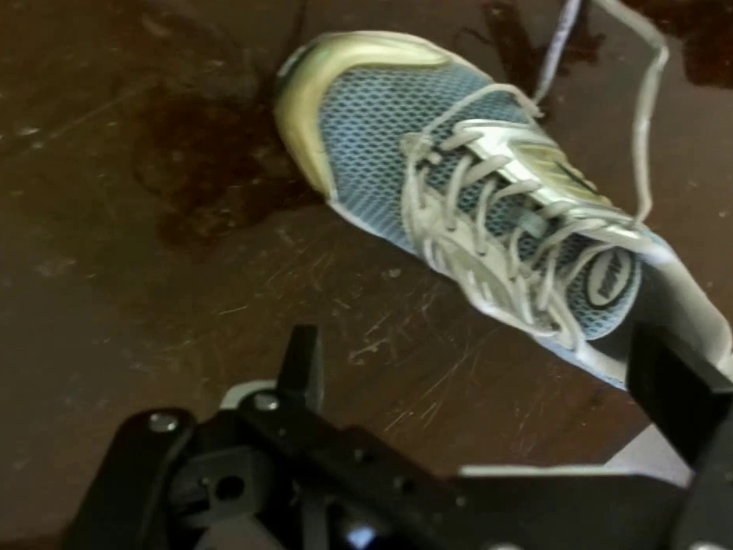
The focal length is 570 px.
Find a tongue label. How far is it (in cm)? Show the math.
Position in the image: (609, 272)
Edges: (604, 309), (614, 249)
Apparent span = sqrt((614 - 604)**2 + (309 - 249)**2) = 61 px
Actual span ~ 2.5 cm
Distance = focal length * actual span / apparent span = 570 * 2.5 / 61 = 23.4 cm
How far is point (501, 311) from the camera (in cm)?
25.1
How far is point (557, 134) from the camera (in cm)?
35.9
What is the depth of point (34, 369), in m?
0.312
